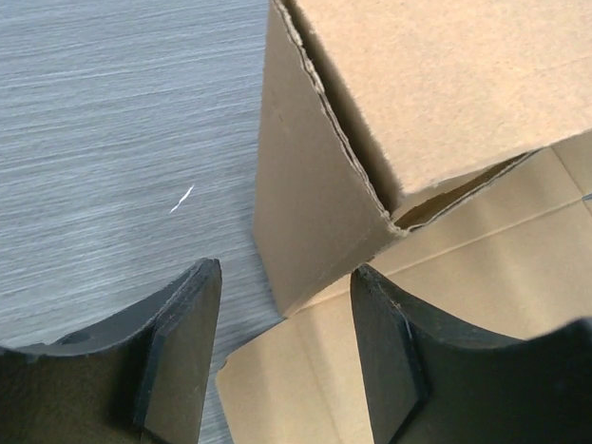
Q: which is nearer, point (286, 223) or point (238, 277)
A: Point (286, 223) is closer.
Q: Quick one: depth of point (231, 196)?
A: I'd estimate 25.7 centimetres.
Q: Can you estimate how far point (198, 88) is from point (108, 63)?
A: 7.0 centimetres
Q: Find how much deeper point (198, 88) is than point (206, 352) in this image.
A: About 16.0 centimetres.
Q: What's the as-the-crow-flies distance from point (238, 277) to point (206, 352)?
A: Best guess: 11.5 centimetres.
Q: What distance separates point (106, 125) from the camera?
A: Depth: 26.3 centimetres.
Q: What is the distance between the camera and point (108, 63)?
A: Somewhere near 28.1 centimetres.
